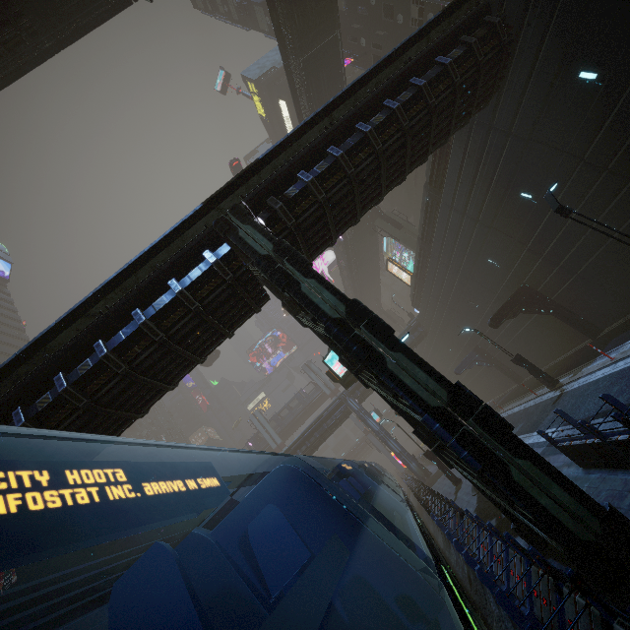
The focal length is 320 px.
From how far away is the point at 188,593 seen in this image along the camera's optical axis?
162 cm

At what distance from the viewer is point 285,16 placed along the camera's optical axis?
2111 cm

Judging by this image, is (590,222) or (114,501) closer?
(114,501)

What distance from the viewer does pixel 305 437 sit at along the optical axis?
35312 mm

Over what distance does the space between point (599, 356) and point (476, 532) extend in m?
11.7

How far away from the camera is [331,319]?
7844 millimetres

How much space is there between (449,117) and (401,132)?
2.82m

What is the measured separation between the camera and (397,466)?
174ft

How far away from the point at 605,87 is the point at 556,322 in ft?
47.4

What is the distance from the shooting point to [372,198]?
481 inches

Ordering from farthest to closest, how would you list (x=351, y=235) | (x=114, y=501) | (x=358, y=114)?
(x=351, y=235) > (x=358, y=114) > (x=114, y=501)

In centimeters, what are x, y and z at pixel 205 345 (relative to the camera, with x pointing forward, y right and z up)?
(1066, -371, -102)

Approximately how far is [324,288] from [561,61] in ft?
41.3

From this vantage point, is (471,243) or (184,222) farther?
(471,243)

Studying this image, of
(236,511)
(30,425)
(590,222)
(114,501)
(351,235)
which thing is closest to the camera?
(114,501)

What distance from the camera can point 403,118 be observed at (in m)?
10.7

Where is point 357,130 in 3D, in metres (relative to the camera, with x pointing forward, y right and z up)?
(10.59, 1.44, 6.21)

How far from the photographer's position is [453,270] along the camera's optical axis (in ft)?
83.8

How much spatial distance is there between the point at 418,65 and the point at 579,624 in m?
14.7

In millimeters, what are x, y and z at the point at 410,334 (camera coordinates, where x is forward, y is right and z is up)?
(38125, 11616, -2323)

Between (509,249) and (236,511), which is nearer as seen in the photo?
(236,511)

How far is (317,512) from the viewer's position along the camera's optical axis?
4465 millimetres

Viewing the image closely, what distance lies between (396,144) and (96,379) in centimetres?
1210
